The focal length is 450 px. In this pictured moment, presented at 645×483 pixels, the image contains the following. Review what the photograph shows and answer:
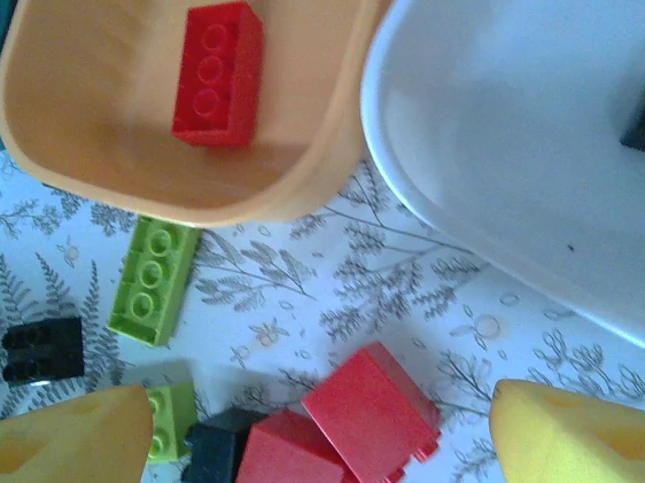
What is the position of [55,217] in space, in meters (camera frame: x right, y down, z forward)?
(-0.156, -0.014, 0.257)

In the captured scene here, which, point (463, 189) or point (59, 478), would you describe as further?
point (463, 189)

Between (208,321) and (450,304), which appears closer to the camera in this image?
(450,304)

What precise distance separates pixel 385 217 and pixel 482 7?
0.310ft

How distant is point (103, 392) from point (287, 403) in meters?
0.126

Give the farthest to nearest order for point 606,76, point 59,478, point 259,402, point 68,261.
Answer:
point 68,261 > point 259,402 > point 606,76 > point 59,478

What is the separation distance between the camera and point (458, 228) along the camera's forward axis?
0.407 ft

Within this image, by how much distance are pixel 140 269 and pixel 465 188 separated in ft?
0.524

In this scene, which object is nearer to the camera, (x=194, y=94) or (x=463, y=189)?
(x=463, y=189)

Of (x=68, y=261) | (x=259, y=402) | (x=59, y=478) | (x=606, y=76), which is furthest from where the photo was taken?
(x=68, y=261)

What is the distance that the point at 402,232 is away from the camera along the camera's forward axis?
19.4 cm

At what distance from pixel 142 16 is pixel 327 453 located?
23.7 centimetres

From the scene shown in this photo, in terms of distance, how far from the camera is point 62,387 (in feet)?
0.786

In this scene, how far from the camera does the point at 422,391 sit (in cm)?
18.4

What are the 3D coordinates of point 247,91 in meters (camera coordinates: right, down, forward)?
(-0.035, -0.070, 0.207)

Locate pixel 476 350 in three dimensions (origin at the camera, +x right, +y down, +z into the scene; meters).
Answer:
(0.061, 0.043, 0.179)

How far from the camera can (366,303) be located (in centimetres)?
19.5

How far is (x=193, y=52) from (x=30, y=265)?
160 mm

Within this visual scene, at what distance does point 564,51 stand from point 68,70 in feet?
0.734

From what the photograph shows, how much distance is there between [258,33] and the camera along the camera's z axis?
0.217 metres

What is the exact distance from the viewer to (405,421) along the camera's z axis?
0.507 feet

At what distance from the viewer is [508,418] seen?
87mm

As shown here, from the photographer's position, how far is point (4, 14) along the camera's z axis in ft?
0.637
